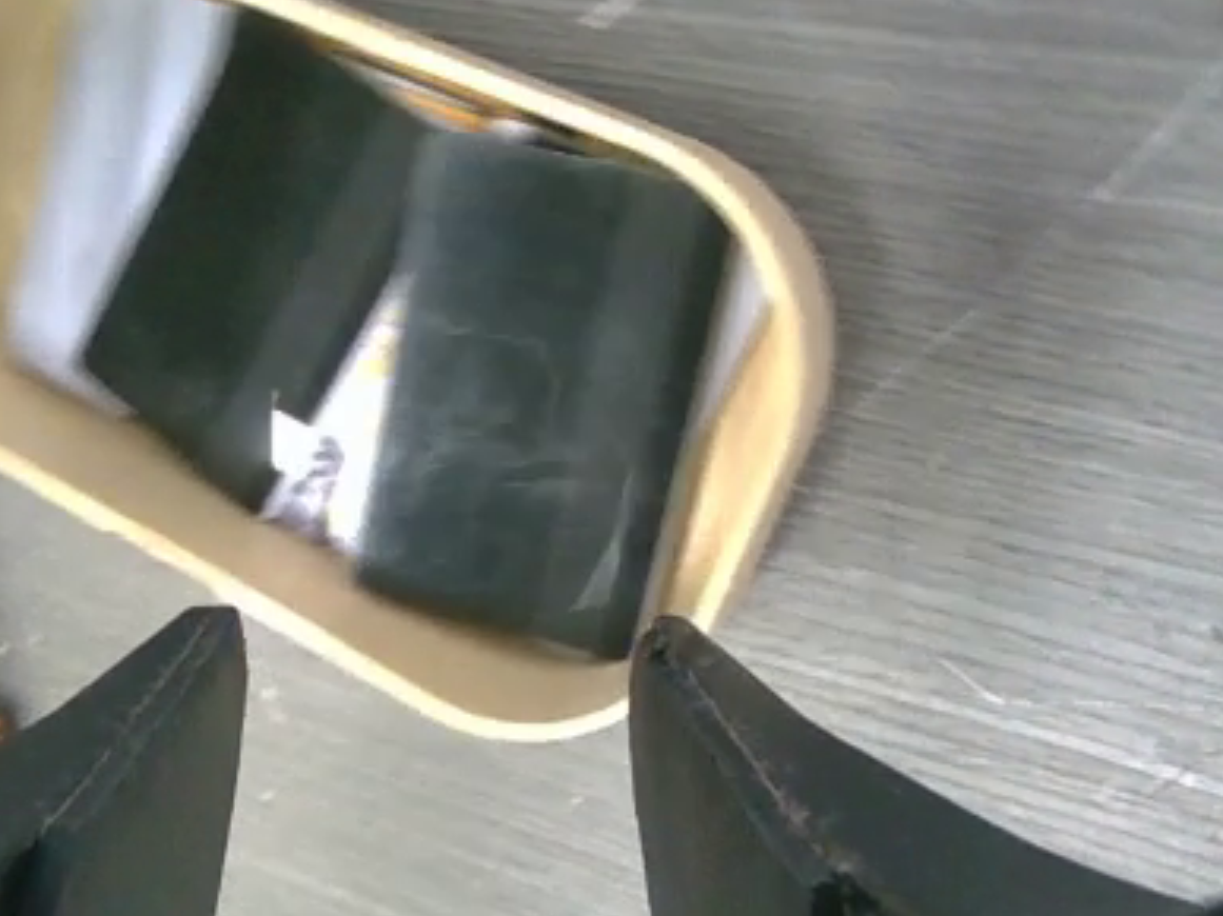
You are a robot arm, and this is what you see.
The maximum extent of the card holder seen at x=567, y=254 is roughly 83 mm.
